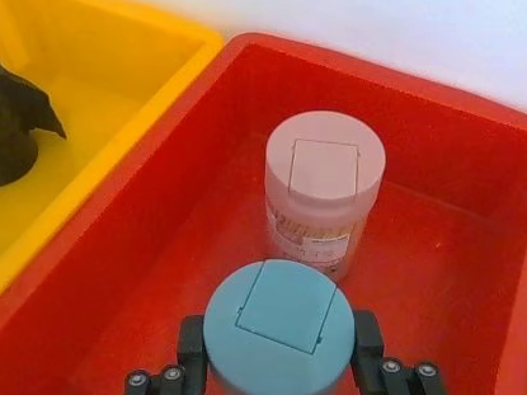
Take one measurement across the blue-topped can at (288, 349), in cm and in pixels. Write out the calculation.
Actual size ≈ 4.5 cm
Endpoints: (207, 309), (340, 375)
Size in the image = √((340 − 207)² + (375 − 309)²) = 148 px
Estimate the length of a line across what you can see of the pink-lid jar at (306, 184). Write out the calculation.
Actual size ≈ 4.7 cm
Endpoints: (265, 169), (371, 208)
Size in the image = √((371 − 265)² + (208 − 169)²) = 113 px
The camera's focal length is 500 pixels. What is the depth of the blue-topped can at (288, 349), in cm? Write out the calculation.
Depth = focal length × actual size / size in the image = 500 × 4.5 / 148 = 15.2 cm
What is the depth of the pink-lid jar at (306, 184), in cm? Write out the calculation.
Depth = focal length × actual size / size in the image = 500 × 4.7 / 113 = 20.8 cm
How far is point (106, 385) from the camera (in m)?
0.234
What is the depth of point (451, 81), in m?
0.257
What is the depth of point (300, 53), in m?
0.267
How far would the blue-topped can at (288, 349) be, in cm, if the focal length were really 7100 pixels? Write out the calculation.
Depth = focal length × actual size / size in the image = 7100 × 4.5 / 148 = 215.9 cm
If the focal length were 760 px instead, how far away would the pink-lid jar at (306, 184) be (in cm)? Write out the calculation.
Depth = focal length × actual size / size in the image = 760 × 4.7 / 113 = 31.6 cm
